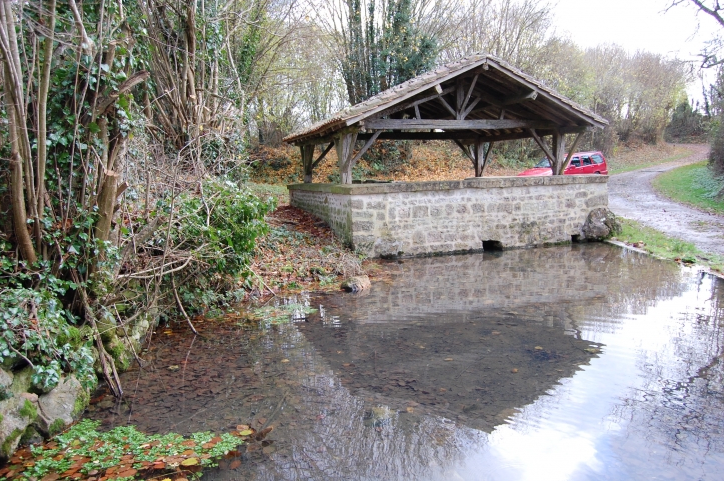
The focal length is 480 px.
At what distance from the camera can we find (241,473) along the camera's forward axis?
3022 mm

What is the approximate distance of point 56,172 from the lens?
410 centimetres

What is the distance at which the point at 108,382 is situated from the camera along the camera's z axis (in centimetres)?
417

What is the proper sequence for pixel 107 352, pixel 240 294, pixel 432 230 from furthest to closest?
pixel 432 230 → pixel 240 294 → pixel 107 352

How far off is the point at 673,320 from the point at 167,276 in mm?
6092

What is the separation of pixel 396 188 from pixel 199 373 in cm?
631

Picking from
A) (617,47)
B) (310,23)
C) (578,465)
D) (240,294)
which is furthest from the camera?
(617,47)

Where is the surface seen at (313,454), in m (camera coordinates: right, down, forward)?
(-0.32, 1.43, 3.22)

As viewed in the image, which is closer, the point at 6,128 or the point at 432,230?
the point at 6,128

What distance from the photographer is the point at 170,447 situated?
328 centimetres

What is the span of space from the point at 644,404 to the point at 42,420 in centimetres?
449

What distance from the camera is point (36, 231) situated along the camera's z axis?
12.8ft

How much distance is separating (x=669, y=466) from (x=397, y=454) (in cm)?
170

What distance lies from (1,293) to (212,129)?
21.1 feet

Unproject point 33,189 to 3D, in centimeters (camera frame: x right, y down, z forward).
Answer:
(-259, -40, 381)

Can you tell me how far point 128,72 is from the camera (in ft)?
14.6

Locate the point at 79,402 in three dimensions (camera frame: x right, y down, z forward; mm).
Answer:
(-2209, 1267, 3767)

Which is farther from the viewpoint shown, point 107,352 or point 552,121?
point 552,121

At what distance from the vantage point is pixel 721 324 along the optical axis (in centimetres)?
563

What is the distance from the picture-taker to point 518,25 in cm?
2238

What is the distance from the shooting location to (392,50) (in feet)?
60.4

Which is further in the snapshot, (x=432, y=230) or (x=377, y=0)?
(x=377, y=0)

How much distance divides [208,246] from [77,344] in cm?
197
